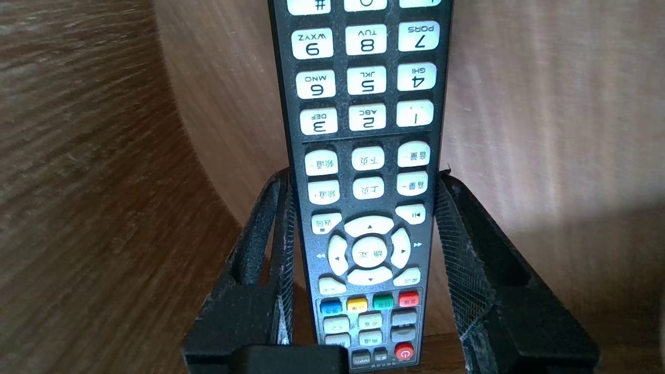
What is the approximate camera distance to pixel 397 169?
108 millimetres

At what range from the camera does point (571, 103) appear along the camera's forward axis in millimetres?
133

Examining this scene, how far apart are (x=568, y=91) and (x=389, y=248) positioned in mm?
95

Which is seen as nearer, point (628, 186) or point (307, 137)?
point (307, 137)

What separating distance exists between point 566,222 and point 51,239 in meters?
0.207

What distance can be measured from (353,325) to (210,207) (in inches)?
3.54

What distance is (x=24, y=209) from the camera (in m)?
0.092

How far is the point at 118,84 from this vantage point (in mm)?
121

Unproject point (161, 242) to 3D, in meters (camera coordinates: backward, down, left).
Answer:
(-0.138, 0.022, 0.069)

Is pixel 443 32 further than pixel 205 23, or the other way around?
pixel 205 23

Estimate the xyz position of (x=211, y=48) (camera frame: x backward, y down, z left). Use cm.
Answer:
(-13.4, -5.6, 4.7)

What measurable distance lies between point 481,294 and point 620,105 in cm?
11.2

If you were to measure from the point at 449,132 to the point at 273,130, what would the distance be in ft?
0.251

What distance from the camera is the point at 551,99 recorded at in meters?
0.133

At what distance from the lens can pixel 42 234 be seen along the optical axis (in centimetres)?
9.6

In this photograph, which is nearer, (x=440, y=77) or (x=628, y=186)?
(x=440, y=77)

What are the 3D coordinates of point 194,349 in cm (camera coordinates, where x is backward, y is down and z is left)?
(-6.3, 3.0, 2.5)

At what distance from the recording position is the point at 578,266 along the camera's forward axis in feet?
0.574

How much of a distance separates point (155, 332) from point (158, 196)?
0.053 meters

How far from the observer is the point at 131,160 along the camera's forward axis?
0.127 m

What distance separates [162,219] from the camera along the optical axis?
14.1 cm
